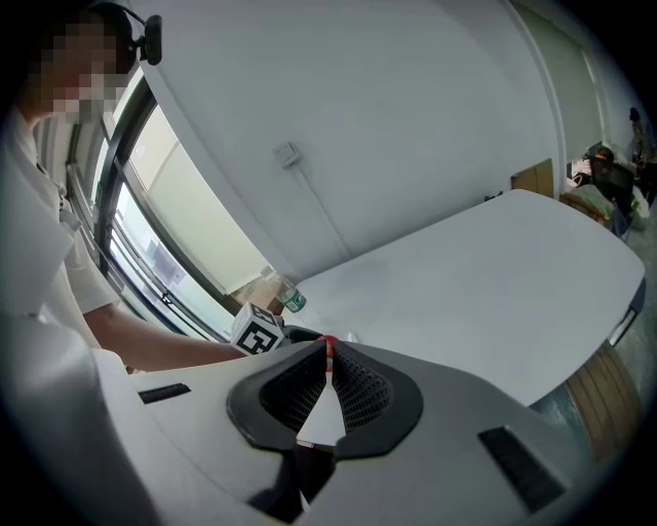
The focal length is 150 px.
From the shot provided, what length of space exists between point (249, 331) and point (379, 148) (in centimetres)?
68.2

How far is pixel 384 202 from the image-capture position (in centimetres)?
60.5

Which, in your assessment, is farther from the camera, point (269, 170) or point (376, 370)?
point (269, 170)

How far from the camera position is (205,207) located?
0.856 m

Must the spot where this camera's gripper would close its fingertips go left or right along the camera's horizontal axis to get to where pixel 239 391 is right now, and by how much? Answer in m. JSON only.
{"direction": "left", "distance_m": 0.028}

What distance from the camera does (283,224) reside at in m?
0.659

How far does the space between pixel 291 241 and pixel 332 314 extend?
39.9 cm

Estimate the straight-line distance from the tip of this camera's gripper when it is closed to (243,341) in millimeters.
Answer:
181

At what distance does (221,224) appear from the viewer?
0.926 metres

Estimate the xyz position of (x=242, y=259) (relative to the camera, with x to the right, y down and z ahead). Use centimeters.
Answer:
(-65.5, -3.8, 107.4)

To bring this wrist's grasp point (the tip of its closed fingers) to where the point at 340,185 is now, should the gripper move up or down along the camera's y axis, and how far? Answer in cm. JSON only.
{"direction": "up", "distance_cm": 36.5}

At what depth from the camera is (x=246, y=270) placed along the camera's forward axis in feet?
3.718

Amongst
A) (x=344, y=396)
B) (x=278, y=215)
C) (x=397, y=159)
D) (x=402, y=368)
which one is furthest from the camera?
(x=278, y=215)

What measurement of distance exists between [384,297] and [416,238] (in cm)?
27.1

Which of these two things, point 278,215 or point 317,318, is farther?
point 278,215

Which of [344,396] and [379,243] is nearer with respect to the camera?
[344,396]

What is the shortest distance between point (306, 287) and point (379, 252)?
0.341 m

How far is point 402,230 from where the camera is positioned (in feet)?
2.182

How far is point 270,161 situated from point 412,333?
0.718m

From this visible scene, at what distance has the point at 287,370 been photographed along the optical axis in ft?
0.216

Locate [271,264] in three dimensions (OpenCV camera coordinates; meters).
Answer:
(-0.295, 0.000, 0.751)

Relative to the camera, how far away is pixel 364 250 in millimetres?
726

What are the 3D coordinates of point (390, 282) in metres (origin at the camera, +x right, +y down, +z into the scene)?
(0.176, 0.051, 0.438)

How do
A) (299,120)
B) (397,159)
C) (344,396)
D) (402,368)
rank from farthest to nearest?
(397,159), (299,120), (344,396), (402,368)

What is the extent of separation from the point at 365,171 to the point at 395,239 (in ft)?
1.089

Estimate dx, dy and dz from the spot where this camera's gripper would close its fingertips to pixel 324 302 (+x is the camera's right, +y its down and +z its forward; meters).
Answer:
(-0.012, 0.078, 0.420)

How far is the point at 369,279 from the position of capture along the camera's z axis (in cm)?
49.6
